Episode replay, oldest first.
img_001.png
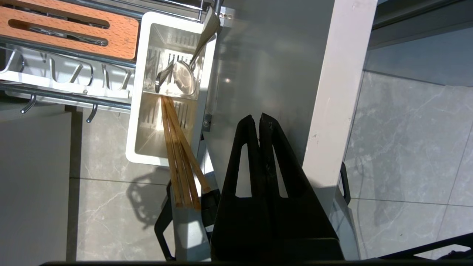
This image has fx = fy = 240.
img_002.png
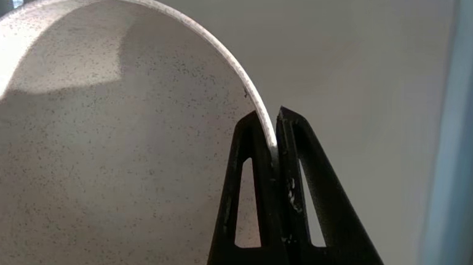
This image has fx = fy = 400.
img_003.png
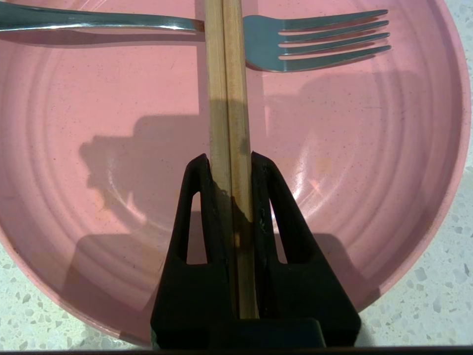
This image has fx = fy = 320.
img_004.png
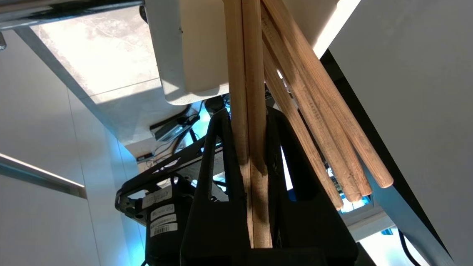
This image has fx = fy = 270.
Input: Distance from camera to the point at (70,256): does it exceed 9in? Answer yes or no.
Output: Yes.
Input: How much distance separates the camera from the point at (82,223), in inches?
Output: 23.5in.
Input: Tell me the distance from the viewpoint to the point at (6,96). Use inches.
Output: 18.5in.
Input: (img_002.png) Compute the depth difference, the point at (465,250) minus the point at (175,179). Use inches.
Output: 2.3in.
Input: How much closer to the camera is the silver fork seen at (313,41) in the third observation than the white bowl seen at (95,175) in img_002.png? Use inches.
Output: 1.0in.
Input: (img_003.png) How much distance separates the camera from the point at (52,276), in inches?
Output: 4.6in.
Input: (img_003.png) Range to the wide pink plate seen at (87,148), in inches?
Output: 5.8in.
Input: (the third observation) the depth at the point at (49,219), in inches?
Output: 5.3in.
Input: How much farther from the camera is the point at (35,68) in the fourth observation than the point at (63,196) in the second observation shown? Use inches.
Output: 17.1in.
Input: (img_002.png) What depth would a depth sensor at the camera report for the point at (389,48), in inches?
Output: 9.1in.
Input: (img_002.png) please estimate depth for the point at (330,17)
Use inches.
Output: 9.4in.
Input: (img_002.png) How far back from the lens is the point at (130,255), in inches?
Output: 7.1in.
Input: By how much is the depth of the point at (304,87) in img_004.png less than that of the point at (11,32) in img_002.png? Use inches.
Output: 1.0in.
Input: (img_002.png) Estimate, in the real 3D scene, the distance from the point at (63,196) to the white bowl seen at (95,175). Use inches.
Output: 0.7in.
